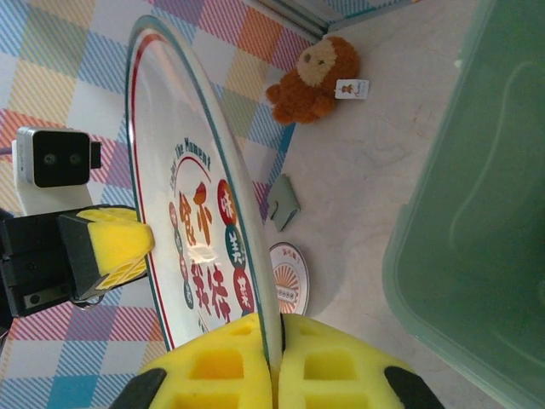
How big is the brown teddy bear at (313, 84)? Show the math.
Physical span ≈ 18.7 cm
Edge pixels: (278, 122), (351, 45)
Apparent span = sqrt((351 - 278)^2 + (122 - 45)^2) = 106 px
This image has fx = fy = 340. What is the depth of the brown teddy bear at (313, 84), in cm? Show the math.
Depth = focal length * physical span / apparent span = 340 * 18.7 / 106 = 60.0 cm
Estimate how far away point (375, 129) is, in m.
0.54
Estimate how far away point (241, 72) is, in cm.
72.2
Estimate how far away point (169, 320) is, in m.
0.21
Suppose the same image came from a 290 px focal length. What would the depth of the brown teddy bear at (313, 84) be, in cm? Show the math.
Depth = focal length * physical span / apparent span = 290 * 18.7 / 106 = 51.2 cm
